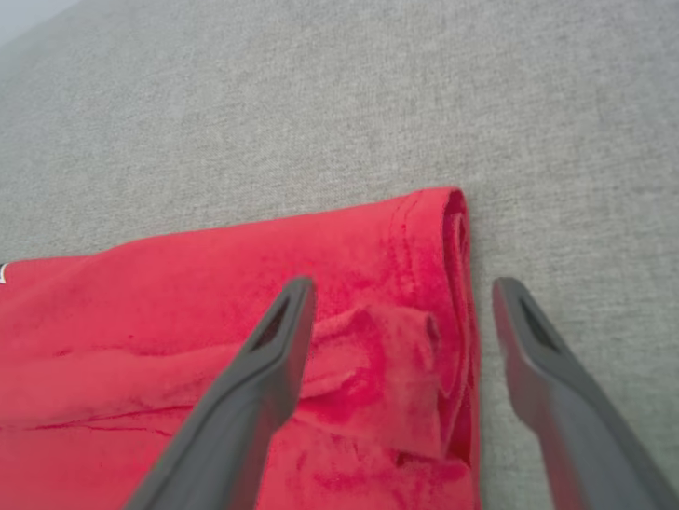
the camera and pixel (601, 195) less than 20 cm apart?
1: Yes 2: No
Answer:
1
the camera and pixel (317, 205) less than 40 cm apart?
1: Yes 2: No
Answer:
1
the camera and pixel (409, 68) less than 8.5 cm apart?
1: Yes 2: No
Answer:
2
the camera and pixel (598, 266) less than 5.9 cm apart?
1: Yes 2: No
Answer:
2
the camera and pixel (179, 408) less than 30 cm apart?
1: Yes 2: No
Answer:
1
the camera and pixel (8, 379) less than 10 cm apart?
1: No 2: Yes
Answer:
1
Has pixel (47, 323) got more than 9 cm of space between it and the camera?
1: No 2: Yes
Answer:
2
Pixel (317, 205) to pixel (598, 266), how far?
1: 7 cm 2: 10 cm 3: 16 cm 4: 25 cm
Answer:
2
